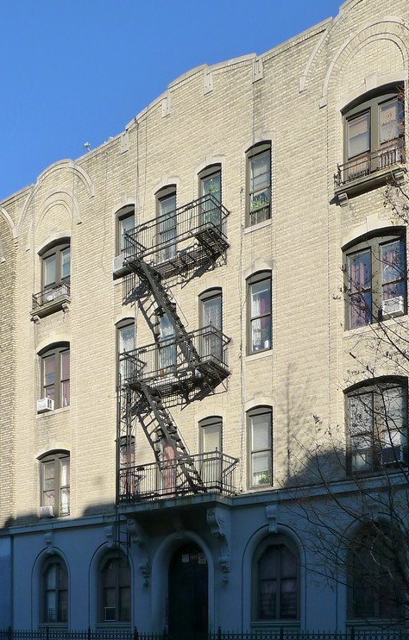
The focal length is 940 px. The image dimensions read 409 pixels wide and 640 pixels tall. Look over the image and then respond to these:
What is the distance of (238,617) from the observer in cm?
2126

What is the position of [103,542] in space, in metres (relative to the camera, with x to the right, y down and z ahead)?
(-2.66, 5.90, 24.92)

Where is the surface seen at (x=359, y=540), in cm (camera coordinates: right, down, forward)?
(263, 374, 1588)

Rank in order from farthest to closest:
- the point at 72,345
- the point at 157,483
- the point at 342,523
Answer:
the point at 72,345 > the point at 157,483 > the point at 342,523

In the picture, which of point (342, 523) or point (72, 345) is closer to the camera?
point (342, 523)

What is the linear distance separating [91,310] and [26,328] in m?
3.41

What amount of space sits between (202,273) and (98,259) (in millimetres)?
4265

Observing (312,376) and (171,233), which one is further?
(171,233)

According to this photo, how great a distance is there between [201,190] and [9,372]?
9.08 meters

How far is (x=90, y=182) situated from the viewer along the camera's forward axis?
1107 inches

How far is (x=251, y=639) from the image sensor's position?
20.6m

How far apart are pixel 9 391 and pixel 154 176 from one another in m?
8.42

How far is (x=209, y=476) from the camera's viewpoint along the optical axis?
22.6 m

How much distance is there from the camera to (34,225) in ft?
98.5

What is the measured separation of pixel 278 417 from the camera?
21.3m

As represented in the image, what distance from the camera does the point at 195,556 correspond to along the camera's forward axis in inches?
902

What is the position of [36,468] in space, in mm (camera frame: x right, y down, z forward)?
(-4965, 4406, 27968)

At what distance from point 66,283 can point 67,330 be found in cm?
145

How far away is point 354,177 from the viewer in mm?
20843

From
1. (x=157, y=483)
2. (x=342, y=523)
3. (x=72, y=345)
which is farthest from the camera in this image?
(x=72, y=345)

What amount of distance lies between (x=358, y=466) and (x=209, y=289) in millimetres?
6431

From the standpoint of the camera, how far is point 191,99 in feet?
83.7

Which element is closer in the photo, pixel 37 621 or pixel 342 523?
pixel 342 523
